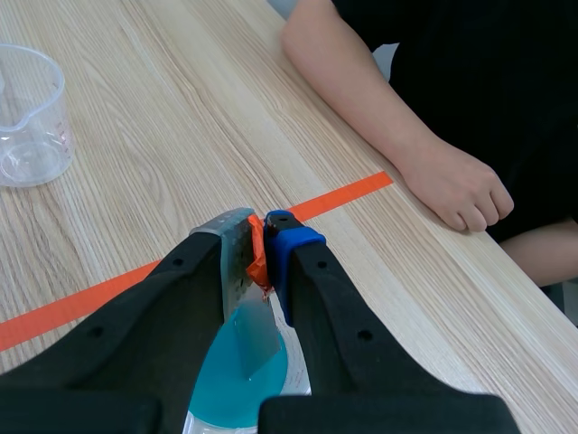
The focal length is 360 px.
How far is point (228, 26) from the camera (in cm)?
52.8
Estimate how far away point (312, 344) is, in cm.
8.6
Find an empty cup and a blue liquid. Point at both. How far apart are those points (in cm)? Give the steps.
Empty cup: at (26, 117), depth: about 24.2 cm
Blue liquid: at (227, 388), depth: about 23.0 cm
Difference in the image plane: about 23.0 cm
Depth difference = 24.2 - 23.0 = 1.2 cm
Distance = sqrt(difference in the image plane^2 + depth difference^2) = sqrt(23.0^2 + 1.2^2) = 23.0 cm
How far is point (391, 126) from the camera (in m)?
0.419
